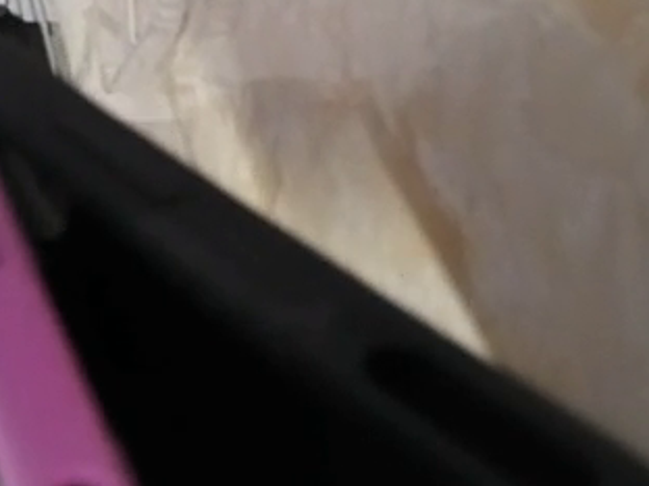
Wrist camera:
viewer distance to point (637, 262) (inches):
4.9
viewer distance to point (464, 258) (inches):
6.3
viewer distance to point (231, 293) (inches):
3.2
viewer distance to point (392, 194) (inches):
7.1
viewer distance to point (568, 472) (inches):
3.0
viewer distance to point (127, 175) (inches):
3.5
